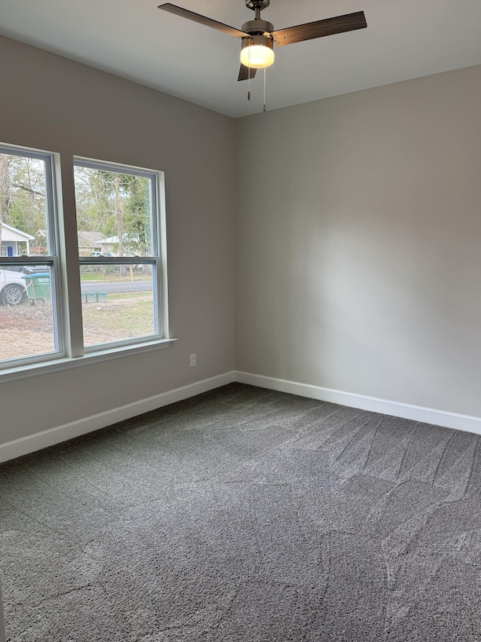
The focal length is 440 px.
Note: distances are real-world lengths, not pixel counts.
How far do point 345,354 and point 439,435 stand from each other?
1.07 metres

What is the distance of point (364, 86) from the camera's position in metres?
3.72

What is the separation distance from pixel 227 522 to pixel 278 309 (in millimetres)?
2554

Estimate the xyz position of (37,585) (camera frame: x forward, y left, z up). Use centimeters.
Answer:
(192, 89, -116)

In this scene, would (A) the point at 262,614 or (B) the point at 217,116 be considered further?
(B) the point at 217,116

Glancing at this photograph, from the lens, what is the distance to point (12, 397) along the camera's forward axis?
119 inches

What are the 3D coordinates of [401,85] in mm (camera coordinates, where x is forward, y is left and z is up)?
(3612, -1315, 1923)

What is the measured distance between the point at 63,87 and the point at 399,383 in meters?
3.54

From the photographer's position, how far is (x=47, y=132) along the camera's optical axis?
3.08m

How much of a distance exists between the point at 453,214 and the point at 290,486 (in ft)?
8.00

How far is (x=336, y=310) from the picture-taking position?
419 centimetres

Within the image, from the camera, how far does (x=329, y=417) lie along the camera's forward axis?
388cm

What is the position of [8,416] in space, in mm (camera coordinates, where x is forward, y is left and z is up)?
(3010, 1592, -651)

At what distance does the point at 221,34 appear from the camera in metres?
2.77

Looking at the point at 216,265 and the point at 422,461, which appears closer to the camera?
the point at 422,461

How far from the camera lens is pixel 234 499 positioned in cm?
261

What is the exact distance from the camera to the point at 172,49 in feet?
9.73

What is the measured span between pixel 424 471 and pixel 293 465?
87 centimetres

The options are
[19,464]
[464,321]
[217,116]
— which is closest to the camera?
[19,464]

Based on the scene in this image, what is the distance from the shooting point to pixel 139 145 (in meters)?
3.70

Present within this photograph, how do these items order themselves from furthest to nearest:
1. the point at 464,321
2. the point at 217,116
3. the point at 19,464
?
the point at 217,116 > the point at 464,321 > the point at 19,464

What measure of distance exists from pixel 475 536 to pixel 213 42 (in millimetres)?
3279

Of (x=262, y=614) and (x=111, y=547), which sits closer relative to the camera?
(x=262, y=614)
